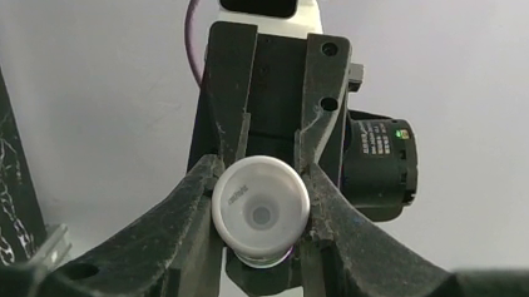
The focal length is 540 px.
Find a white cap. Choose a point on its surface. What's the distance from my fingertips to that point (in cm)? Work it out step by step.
Where the fingertips would meet: pixel (259, 165), depth ≈ 14.9 cm
White cap: pixel (261, 204), depth ≈ 11.7 cm
Ahead = object depth − fingertip depth = 11.7 − 14.9 = -3.2 cm
Right of the fingertips ≈ 0.1 cm
Down from the fingertips ≈ 0.5 cm
Distance = √(ahead² + right² + down²) = √((-3.2)² + 0.1² + 0.5²) = 3.2 cm
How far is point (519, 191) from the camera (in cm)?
79.4
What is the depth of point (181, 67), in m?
0.778
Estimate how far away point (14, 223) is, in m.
0.725
